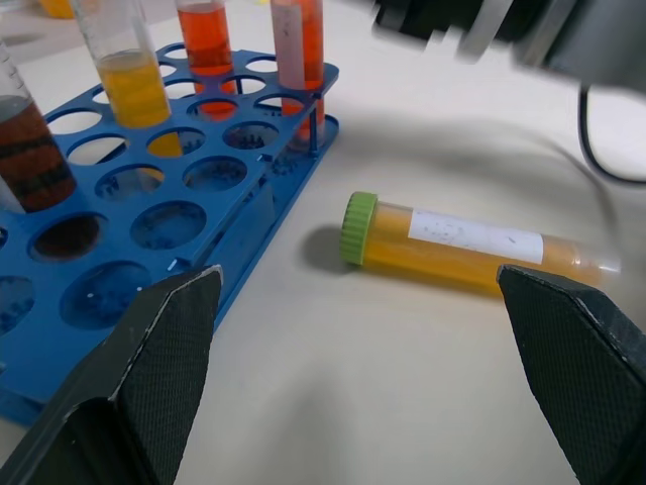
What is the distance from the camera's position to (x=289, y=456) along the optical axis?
133mm

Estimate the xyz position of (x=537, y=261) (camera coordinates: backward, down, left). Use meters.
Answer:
(-0.174, 0.008, -0.094)

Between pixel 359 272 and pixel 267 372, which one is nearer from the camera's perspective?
pixel 267 372

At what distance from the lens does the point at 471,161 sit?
0.845 feet

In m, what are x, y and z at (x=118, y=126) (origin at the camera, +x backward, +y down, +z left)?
(-0.210, -0.062, 0.109)

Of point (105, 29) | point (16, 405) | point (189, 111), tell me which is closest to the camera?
point (16, 405)

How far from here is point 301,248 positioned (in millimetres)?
204

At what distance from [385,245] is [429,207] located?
54 mm

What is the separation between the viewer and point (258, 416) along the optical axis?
0.142 m

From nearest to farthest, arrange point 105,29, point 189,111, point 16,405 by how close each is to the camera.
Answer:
point 16,405
point 105,29
point 189,111

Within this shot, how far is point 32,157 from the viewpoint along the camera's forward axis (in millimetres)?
150

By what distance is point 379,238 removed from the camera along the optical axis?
0.186m

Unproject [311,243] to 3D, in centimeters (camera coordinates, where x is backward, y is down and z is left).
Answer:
(-20.7, 0.0, 0.6)

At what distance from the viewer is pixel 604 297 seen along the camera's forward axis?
0.238 feet

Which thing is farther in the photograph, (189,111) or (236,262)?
(189,111)

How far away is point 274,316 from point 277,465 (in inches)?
2.37

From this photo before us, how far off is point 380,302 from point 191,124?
135 millimetres

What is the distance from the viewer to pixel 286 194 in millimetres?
229

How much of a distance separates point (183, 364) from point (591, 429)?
0.240 feet

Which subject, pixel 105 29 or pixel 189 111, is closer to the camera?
pixel 105 29

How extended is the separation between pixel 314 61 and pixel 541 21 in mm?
119

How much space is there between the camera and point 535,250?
0.572 feet

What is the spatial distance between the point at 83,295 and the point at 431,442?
13.3 cm
